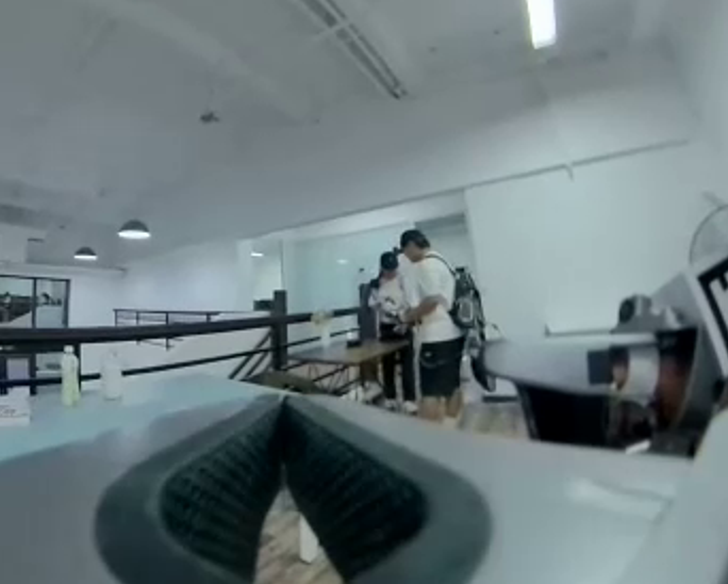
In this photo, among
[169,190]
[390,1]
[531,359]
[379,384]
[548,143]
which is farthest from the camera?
[169,190]

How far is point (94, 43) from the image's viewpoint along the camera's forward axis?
1781 millimetres

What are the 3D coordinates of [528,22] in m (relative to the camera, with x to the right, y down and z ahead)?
(1.861, -2.581, 2.569)

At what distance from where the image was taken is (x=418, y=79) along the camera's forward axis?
3.397 meters

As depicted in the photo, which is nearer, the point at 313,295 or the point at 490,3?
the point at 490,3

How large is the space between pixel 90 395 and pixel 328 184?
3686mm

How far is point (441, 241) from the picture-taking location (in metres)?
5.797

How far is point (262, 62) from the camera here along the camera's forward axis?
2.815 meters

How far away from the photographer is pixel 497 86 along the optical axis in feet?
10.444

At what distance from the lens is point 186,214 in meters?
5.161

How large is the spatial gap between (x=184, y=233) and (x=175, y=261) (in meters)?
0.664

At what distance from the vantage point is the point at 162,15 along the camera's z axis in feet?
5.943

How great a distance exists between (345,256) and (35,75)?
5478 mm

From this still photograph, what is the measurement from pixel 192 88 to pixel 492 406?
496.7 cm

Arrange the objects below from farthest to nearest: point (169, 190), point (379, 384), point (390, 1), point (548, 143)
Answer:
point (169, 190)
point (379, 384)
point (548, 143)
point (390, 1)

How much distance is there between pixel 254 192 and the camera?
4.547 metres

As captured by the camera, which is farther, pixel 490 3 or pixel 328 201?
pixel 328 201

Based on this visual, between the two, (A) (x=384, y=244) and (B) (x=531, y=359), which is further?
(A) (x=384, y=244)

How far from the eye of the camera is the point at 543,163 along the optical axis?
3.076 m

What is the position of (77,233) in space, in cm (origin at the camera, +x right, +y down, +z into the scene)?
(-614.5, -108.8, 514.7)

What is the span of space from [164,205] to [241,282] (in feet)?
8.178

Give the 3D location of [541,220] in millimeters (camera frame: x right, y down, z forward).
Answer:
(1862, -674, 3252)

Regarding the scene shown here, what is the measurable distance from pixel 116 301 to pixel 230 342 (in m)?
4.361
